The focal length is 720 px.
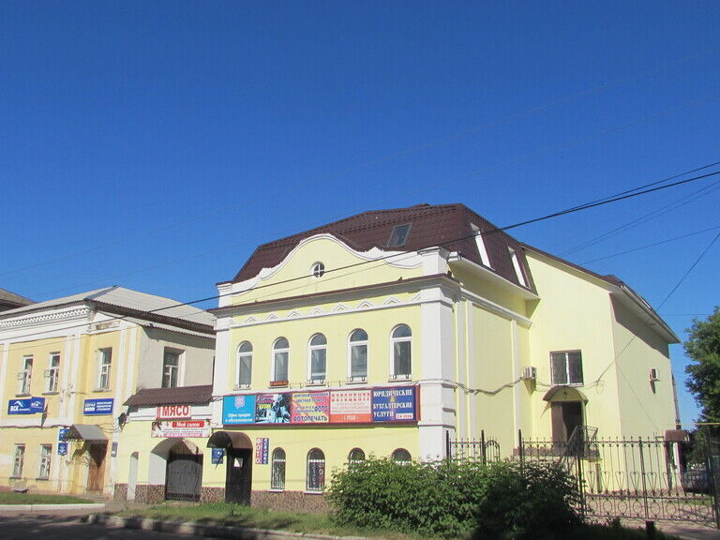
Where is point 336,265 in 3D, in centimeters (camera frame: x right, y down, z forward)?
(-76, -12, 2264)

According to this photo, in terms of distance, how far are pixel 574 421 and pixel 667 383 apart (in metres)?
8.78

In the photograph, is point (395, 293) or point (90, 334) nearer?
point (395, 293)

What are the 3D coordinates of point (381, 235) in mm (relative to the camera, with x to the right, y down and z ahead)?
(672, -1104, 23550)

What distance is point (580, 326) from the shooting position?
82.9ft

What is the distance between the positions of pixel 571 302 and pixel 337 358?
29.5 feet

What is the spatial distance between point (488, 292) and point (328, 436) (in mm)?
7053

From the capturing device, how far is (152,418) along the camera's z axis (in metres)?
26.2

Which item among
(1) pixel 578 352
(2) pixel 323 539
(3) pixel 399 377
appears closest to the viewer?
(2) pixel 323 539

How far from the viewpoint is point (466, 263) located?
21771mm

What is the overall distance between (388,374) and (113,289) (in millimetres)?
18006

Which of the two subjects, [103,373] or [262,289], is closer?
[262,289]

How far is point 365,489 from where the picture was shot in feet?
50.1

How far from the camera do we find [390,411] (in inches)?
798

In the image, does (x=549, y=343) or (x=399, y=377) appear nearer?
(x=399, y=377)

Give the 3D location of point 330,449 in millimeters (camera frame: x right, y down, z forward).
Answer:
(-883, 5328, 21236)

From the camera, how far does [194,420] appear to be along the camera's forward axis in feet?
81.6

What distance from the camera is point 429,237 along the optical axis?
870 inches

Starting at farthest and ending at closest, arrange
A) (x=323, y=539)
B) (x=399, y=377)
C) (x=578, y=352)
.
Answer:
1. (x=578, y=352)
2. (x=399, y=377)
3. (x=323, y=539)

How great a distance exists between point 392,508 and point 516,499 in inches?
105

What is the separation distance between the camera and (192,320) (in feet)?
109

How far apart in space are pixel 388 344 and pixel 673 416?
16.4 m

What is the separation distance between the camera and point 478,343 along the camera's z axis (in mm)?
22372
